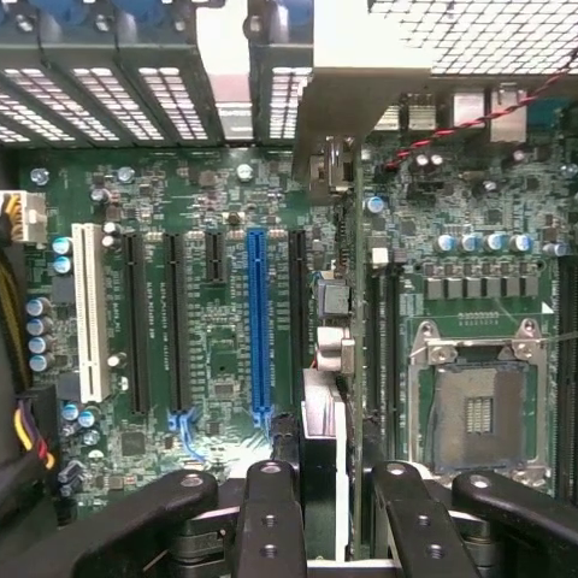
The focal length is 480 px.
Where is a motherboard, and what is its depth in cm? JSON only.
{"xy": [189, 271], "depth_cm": 23.8}
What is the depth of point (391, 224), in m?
0.24
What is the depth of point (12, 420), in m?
0.23
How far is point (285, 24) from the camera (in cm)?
12.8
